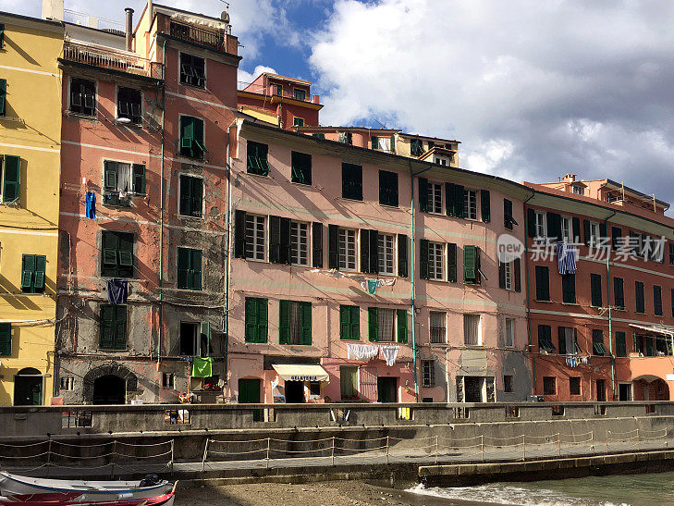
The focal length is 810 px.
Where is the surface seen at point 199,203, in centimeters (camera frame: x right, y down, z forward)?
(-611, -222, 3589)

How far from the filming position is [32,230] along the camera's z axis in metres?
32.0

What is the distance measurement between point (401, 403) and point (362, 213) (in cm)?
1186

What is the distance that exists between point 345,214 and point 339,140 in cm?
1603

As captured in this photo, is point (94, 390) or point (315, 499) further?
point (94, 390)

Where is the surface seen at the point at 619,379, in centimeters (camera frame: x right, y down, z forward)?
(1829, 819, 5251)

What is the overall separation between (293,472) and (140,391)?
9.80m

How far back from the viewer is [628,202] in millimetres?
57641

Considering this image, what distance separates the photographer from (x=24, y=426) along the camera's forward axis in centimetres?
2449

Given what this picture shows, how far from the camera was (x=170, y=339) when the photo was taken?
112ft

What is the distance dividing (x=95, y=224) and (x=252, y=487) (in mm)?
14111

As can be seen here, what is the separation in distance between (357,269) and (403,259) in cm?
300

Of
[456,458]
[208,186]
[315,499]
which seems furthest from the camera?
[208,186]

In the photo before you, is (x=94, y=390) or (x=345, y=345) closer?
(x=94, y=390)

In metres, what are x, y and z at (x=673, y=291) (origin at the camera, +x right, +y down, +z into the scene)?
(24.95, 2.88, 60.21)

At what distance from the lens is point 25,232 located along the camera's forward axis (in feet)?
105

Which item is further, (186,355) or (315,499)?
(186,355)

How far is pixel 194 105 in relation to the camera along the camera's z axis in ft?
120

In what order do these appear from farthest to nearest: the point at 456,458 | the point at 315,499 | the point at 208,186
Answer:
the point at 208,186, the point at 456,458, the point at 315,499

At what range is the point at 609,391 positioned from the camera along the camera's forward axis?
5151 cm

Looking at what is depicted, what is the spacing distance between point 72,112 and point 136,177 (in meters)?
3.68

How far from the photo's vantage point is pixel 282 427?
94.6 ft

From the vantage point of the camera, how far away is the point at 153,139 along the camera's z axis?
1383 inches
